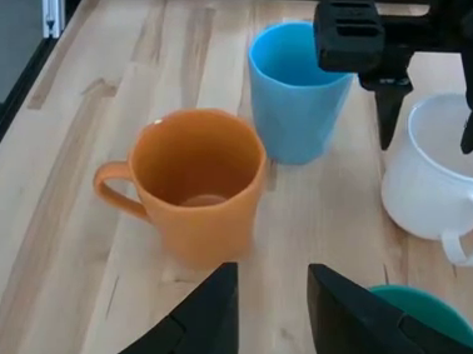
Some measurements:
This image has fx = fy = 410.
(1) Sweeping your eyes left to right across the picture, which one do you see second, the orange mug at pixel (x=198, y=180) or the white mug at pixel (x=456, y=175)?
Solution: the white mug
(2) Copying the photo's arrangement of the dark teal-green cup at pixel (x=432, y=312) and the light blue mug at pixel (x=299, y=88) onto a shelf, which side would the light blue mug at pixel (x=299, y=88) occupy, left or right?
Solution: left
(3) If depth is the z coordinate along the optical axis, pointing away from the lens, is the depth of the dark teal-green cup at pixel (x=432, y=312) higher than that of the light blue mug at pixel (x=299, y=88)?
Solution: no
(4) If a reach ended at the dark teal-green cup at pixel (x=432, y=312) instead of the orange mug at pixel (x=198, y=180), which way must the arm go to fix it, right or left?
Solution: left
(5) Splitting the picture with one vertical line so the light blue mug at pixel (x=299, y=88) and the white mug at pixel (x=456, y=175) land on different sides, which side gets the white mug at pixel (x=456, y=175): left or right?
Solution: right
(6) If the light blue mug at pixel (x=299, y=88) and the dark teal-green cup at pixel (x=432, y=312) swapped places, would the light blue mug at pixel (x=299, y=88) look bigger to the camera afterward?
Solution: yes
